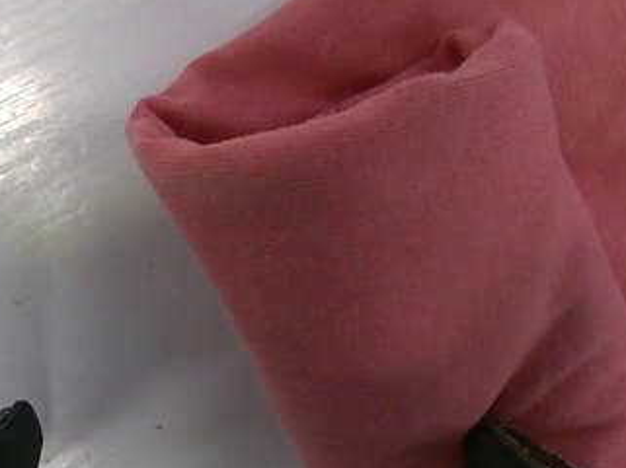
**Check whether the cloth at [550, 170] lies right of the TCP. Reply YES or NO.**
YES

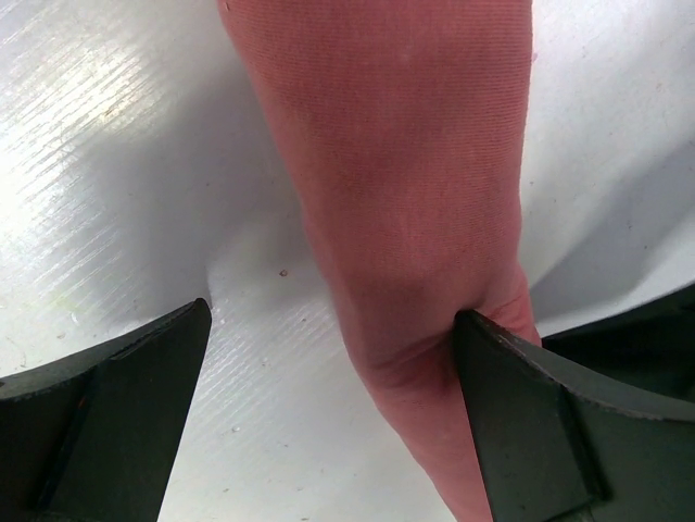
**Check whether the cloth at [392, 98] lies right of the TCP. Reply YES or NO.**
YES

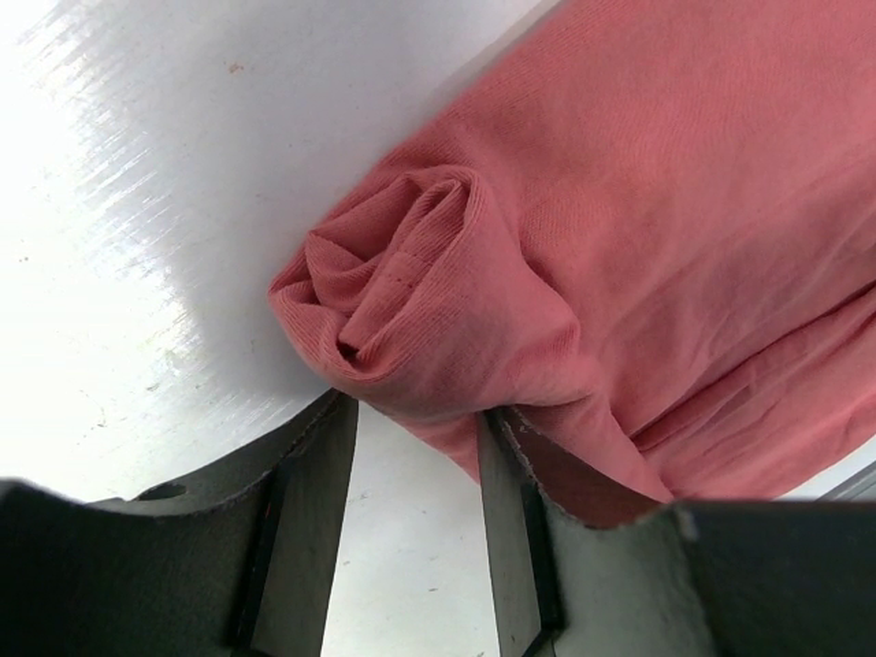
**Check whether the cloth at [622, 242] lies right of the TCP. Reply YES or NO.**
YES

